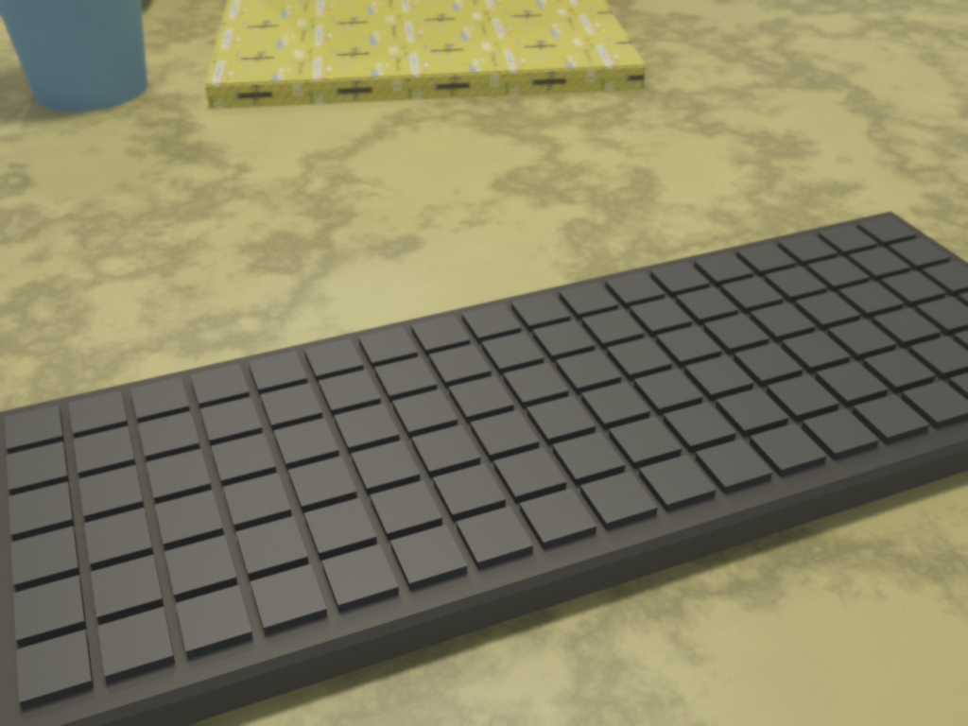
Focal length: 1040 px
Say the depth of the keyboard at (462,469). Looking through the camera, the keyboard at (462,469) is about 30.6 cm away.
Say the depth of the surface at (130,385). Looking through the camera, the surface at (130,385) is about 33.9 cm away.
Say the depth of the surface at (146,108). Looking through the camera, the surface at (146,108) is about 55.5 cm away.
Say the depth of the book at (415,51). Looking through the camera, the book at (415,51) is about 58.3 cm away.
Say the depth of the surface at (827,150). Looking through the camera, the surface at (827,150) is about 51.0 cm away.
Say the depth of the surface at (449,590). Looking through the camera, the surface at (449,590) is about 26.9 cm away.
